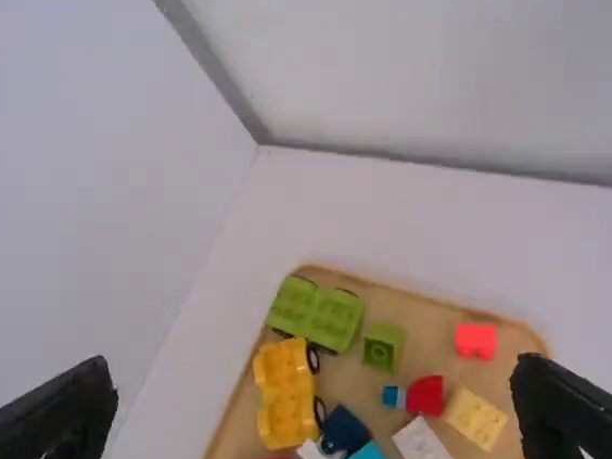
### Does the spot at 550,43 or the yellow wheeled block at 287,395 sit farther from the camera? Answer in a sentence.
The yellow wheeled block at 287,395 is deeper.

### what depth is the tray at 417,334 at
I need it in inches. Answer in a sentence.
I'd say 15.9 inches.

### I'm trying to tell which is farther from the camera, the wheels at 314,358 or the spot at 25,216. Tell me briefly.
The wheels at 314,358, by depth.

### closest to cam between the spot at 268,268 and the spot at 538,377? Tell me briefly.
Should be the spot at 538,377.

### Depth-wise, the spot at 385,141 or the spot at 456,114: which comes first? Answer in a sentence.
The spot at 456,114 is nearer.

